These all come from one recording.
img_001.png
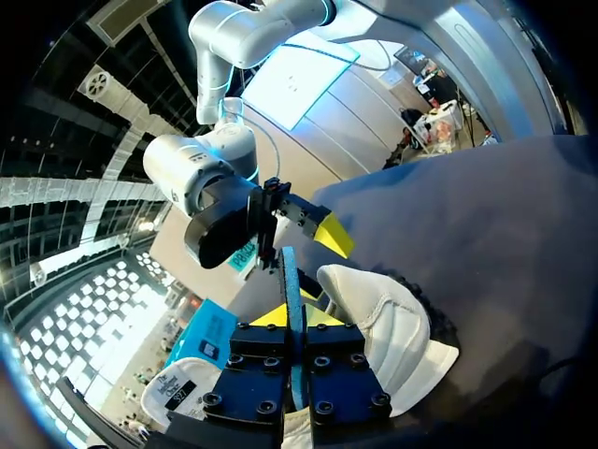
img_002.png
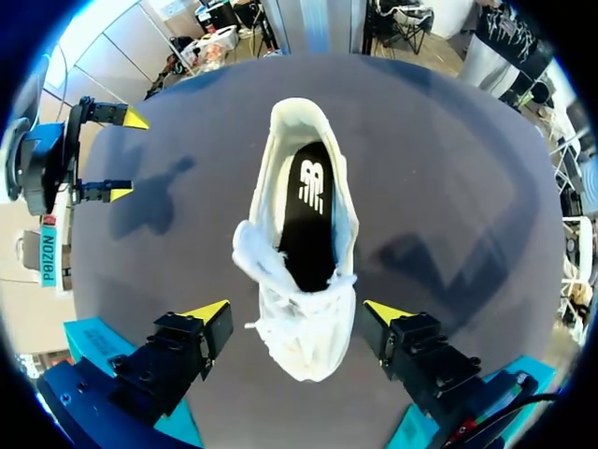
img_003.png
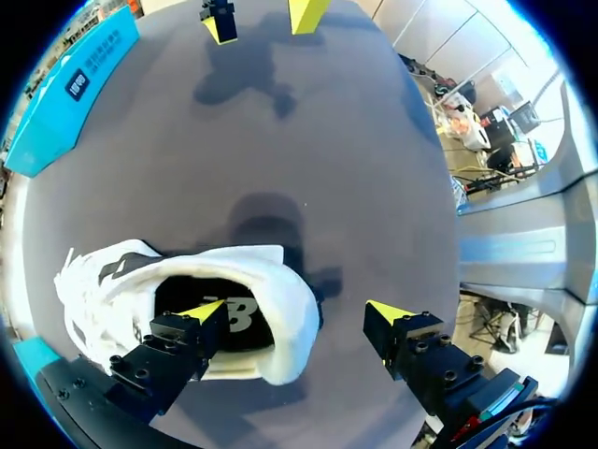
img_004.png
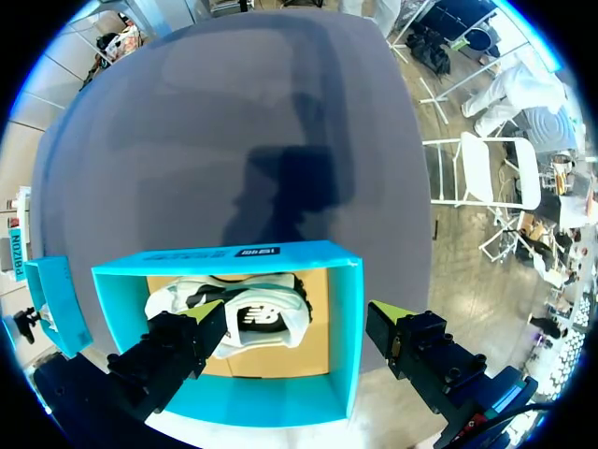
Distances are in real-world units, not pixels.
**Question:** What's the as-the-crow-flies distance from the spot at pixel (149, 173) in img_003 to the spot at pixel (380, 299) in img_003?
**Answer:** Approximately 1.0 ft

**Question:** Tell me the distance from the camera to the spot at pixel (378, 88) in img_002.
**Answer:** Approximately 0.8 ft

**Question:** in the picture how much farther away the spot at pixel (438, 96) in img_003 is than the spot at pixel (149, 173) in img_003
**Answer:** Approximately 3.8 ft

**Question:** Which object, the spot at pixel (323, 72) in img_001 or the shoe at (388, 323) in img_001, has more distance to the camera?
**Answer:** The spot at pixel (323, 72) in img_001

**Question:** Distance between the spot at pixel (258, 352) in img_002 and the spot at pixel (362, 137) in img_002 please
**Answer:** Approximately 1.1 ft

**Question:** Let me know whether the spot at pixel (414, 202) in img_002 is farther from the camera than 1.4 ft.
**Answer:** No

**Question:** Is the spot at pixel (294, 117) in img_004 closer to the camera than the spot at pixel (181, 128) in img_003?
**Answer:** No

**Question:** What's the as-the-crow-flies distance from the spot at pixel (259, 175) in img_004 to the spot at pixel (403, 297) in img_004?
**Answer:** Approximately 1.2 ft

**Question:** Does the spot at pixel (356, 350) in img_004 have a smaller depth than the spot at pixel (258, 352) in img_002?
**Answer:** Yes

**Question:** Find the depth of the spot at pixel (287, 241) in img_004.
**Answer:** Approximately 1.1 ft

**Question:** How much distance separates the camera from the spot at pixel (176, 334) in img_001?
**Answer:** Approximately 13.3 ft

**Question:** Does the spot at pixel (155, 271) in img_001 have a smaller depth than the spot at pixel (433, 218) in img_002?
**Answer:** No

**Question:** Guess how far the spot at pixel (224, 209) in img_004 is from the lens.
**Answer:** Approximately 1.0 ft

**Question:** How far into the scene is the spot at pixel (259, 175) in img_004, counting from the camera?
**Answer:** Approximately 1.0 ft

